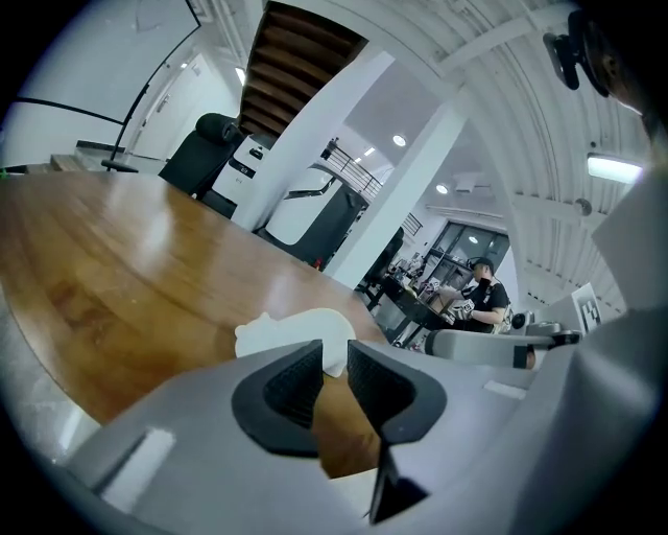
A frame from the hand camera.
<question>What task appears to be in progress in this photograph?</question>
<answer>The gripper appears to be reaching for or handling a flat white object at the table.</answer>
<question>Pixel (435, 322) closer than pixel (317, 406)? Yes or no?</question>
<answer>no</answer>
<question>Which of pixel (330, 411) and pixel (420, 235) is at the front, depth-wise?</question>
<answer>That would be pixel (330, 411).</answer>
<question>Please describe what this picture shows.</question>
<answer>The picture is a tilted wide-angle view past a gripper with dark jaws toward a flat white object on a brown wooden table, with a seated person and office furniture in the background.</answer>
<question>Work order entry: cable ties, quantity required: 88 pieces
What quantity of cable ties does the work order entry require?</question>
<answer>The work order entry requires 88 pieces.</answer>
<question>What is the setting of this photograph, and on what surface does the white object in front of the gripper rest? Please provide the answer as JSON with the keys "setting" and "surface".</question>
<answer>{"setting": "indoor office or workshop", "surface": "brown wooden tabletop"}</answer>
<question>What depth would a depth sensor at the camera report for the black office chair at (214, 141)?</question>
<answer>About 56.3 cm.</answer>
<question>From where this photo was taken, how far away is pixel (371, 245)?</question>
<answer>Roughly 108.7 cm from the viewpoint.</answer>
